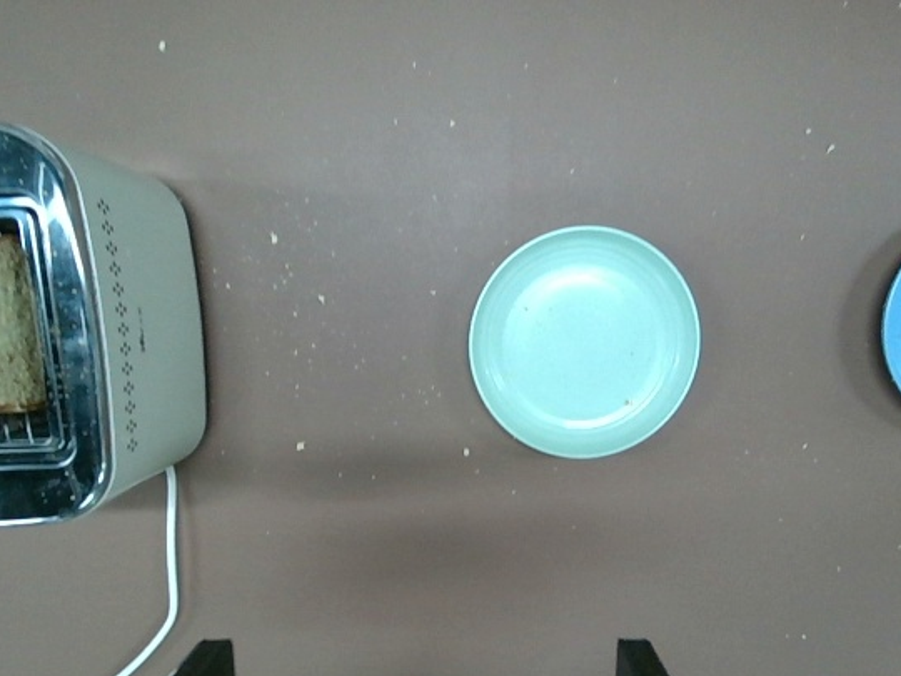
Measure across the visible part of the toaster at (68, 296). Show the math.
True size ≈ 23.2 cm
Opposite edges: (68, 149), (68, 518)
Size in pixels = 518 − 149 = 369 px
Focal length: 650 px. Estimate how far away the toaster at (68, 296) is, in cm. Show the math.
Distance from the camera = focal length × true size ÷ size in pixels = 650 × 23.2 ÷ 369 = 40.9 cm
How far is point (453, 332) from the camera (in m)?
0.573
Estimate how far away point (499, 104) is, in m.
0.539
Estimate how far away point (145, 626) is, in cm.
61.9
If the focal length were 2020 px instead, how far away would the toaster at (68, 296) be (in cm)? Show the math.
Distance from the camera = focal length × true size ÷ size in pixels = 2020 × 23.2 ÷ 369 = 127.0 cm
